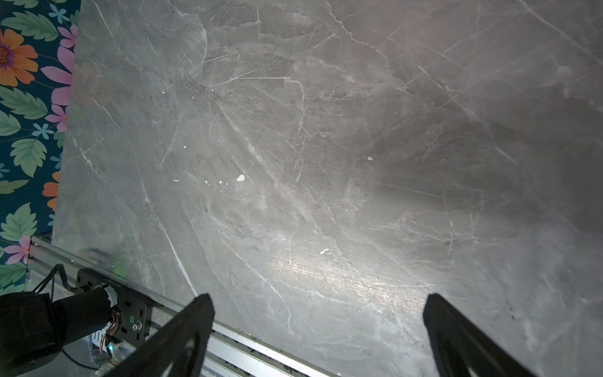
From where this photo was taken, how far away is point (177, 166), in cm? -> 36 cm
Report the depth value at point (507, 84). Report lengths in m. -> 0.19 m
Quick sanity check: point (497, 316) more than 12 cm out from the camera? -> Yes
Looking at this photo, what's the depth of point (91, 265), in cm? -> 44 cm
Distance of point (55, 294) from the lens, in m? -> 0.46 m
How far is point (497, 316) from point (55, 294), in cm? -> 72 cm
